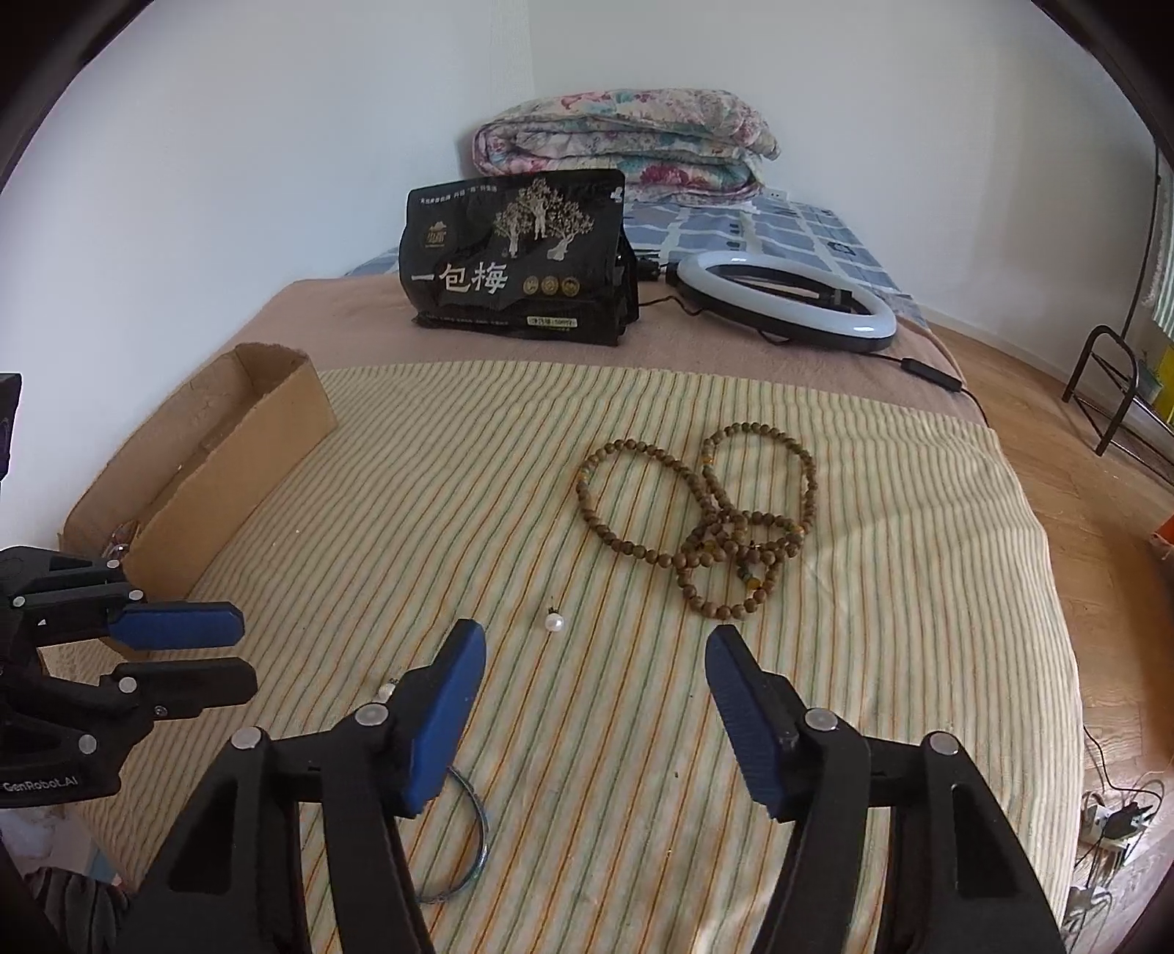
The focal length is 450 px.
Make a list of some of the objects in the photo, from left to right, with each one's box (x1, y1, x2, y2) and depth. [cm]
black snack bag: [399, 170, 638, 346], 34.0 cm
brown wooden bead necklace: [575, 422, 817, 620], 21.1 cm
white ring light: [677, 251, 897, 351], 34.2 cm

